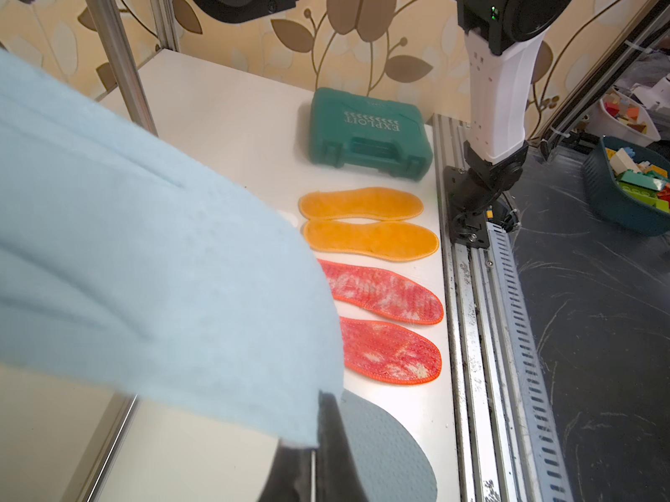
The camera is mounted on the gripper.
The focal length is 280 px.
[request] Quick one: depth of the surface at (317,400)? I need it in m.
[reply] 0.085
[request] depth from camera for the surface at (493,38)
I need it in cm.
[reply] 29.3
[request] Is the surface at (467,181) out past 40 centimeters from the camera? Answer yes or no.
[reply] Yes.
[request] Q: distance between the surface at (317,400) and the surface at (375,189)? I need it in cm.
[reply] 48.7
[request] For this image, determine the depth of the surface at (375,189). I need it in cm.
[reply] 54.1
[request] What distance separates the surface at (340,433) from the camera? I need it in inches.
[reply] 2.9
